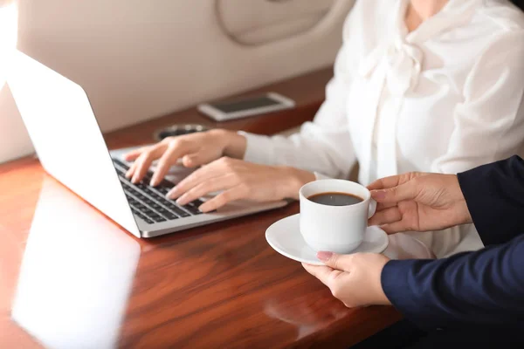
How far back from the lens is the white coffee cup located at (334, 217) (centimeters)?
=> around 128.0 cm
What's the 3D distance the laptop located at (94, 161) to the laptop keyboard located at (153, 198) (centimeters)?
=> around 13.3 cm
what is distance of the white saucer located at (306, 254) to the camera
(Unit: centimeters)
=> around 132.3 cm
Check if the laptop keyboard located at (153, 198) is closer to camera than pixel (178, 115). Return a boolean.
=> true
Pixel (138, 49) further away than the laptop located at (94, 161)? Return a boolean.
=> true
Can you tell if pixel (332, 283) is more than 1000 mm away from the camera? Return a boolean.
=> true
